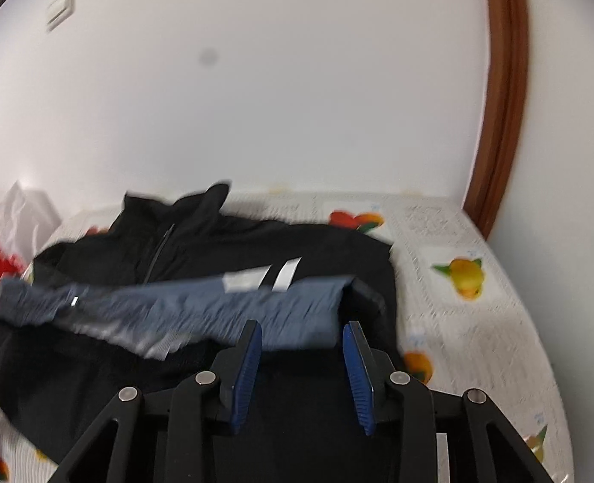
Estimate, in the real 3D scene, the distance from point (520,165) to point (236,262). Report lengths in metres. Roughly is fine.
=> About 0.49 metres.
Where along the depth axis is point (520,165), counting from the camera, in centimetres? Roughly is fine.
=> About 32 centimetres.
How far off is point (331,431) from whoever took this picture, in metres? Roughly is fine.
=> About 0.16 metres.
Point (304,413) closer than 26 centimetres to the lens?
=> Yep.
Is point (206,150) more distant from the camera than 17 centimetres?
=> Yep.
